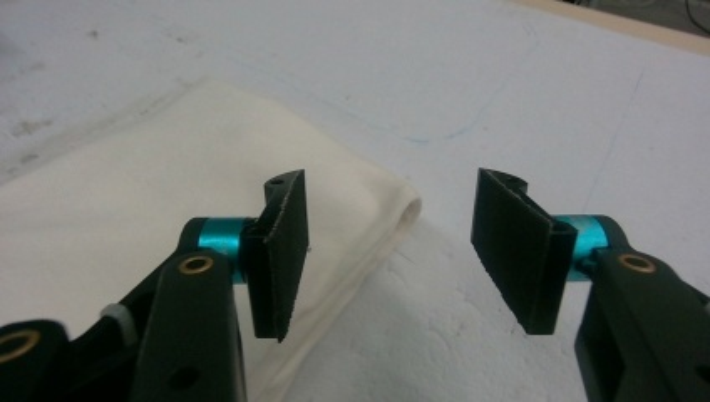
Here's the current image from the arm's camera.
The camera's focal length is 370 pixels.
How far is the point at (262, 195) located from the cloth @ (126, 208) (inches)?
2.5
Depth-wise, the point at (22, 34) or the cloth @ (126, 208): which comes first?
cloth @ (126, 208)
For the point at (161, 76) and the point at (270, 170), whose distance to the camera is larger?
point at (161, 76)
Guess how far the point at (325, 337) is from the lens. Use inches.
5.5
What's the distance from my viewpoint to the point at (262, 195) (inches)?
7.0
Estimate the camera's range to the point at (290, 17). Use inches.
11.9
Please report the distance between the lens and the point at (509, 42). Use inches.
10.8
